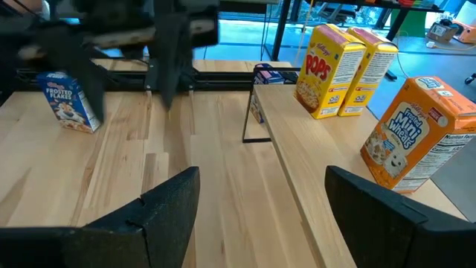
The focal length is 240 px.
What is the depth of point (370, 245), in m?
0.075
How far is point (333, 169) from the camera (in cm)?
10.1
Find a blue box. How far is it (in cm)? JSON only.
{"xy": [60, 86], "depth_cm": 43.0}
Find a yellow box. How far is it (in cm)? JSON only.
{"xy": [336, 49], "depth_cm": 31.8}
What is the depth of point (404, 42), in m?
3.809
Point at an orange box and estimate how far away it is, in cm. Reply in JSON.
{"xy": [425, 129], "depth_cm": 24.2}
